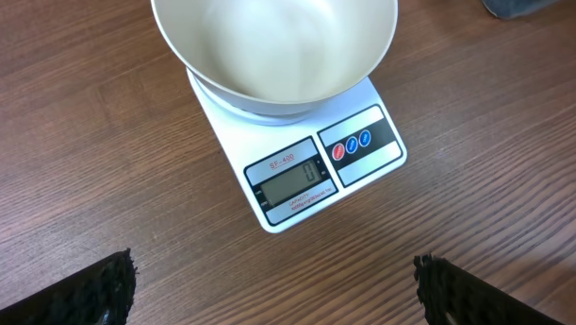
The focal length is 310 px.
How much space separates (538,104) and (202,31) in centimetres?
36.2

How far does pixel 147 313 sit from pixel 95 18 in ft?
0.899

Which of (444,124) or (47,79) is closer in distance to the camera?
(47,79)

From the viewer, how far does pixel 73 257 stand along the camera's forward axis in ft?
0.805

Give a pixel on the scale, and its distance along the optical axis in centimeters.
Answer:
(292, 180), 26.4 centimeters

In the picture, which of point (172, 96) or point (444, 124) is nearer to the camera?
point (172, 96)

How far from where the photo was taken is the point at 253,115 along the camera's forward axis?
0.249 metres

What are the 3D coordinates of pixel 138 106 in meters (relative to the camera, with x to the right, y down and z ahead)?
(-0.138, -0.052, 0.278)

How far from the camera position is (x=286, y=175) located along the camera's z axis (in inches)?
10.36

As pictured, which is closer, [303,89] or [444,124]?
[303,89]

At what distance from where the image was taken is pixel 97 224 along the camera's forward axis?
0.830ft

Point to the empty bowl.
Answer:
[263,48]

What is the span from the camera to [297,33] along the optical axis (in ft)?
0.887

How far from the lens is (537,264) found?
11.84 inches

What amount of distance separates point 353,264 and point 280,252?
6.7cm

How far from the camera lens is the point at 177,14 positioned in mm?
220

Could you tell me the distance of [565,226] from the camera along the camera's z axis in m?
0.313

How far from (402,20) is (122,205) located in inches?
13.36

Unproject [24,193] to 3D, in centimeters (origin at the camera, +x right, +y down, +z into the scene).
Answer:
(-22.1, 2.6, 25.0)
